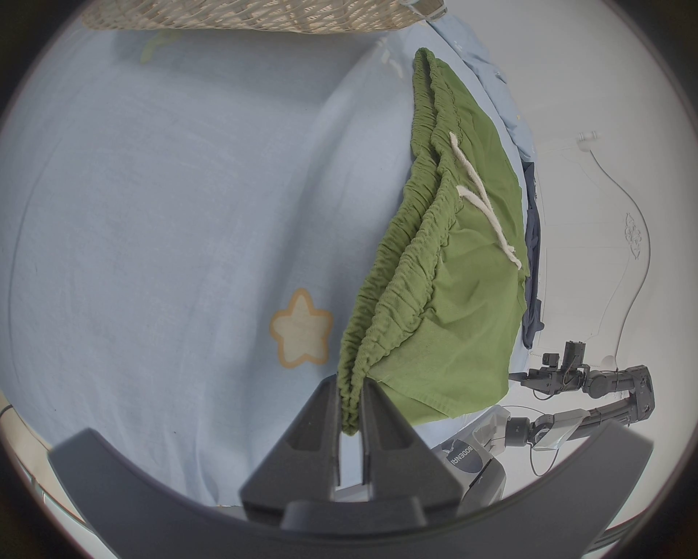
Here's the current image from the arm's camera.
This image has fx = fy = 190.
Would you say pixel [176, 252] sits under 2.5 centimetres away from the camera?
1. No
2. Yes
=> 1
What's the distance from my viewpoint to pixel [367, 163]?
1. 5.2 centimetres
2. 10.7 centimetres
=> 2
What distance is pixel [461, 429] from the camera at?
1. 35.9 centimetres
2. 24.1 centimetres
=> 2
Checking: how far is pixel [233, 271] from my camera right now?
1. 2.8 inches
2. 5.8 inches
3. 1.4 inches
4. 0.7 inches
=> 1
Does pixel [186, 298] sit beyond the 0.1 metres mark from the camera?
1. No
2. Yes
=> 1
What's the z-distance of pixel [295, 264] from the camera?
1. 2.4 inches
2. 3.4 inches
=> 2
